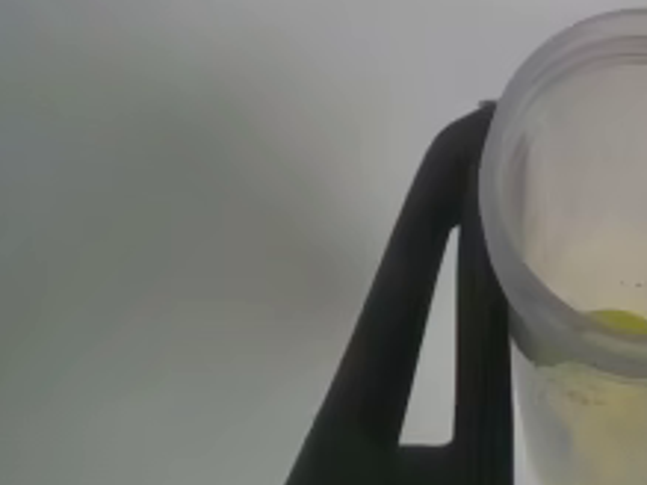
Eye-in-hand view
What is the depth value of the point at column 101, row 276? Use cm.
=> 28.1
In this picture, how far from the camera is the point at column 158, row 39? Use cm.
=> 27.8
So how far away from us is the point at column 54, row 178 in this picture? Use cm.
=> 28.0
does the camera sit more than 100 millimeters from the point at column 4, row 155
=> Yes
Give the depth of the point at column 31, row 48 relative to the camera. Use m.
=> 0.279
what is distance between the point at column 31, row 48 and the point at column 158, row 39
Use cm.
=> 3.3
